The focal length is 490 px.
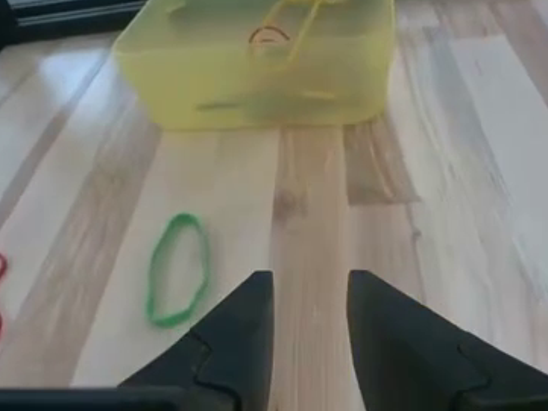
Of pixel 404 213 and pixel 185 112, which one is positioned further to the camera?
pixel 185 112

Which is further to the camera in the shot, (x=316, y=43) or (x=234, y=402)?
(x=316, y=43)

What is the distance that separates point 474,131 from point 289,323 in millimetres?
178

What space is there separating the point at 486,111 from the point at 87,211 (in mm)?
268

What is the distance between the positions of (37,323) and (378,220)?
188 mm

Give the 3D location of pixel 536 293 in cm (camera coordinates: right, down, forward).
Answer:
(11.9, 4.0, 22.5)

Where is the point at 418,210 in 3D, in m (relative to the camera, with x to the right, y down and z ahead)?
(0.079, 0.002, 0.273)

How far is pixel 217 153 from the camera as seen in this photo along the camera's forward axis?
0.336 metres

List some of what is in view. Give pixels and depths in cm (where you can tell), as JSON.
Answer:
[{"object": "green band", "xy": [175, 269]}, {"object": "bin", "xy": [261, 52], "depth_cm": 30.9}]

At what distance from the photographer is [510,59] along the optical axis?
36.6 centimetres

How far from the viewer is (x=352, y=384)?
207 mm

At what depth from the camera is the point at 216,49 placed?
1.014 ft

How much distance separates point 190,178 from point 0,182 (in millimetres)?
144

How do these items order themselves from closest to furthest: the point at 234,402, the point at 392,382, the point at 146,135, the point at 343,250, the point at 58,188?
the point at 234,402, the point at 392,382, the point at 343,250, the point at 58,188, the point at 146,135

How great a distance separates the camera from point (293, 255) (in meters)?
0.263

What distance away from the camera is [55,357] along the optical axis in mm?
237

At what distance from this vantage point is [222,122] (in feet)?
1.156

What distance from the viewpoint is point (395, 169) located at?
0.983ft
